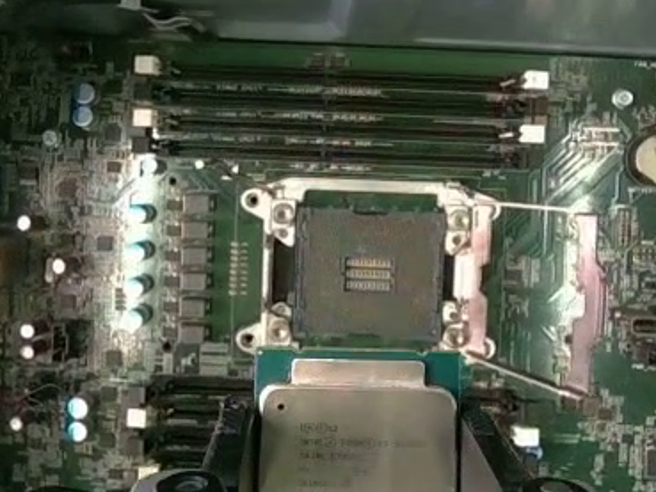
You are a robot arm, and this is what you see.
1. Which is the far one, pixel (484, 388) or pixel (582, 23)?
pixel (484, 388)
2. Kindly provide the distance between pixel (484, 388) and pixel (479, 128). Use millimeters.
104 millimetres
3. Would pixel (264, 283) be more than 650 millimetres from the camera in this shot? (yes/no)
no
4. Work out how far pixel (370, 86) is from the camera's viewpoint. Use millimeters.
278 millimetres
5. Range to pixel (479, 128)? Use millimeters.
278 millimetres
